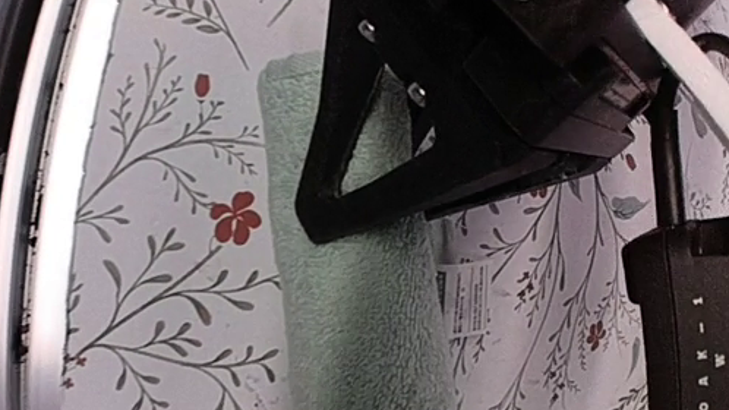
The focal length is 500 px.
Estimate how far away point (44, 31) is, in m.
0.17
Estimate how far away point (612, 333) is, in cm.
22.0
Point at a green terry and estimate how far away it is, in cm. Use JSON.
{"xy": [365, 334], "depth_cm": 14.4}
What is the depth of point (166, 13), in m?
0.17
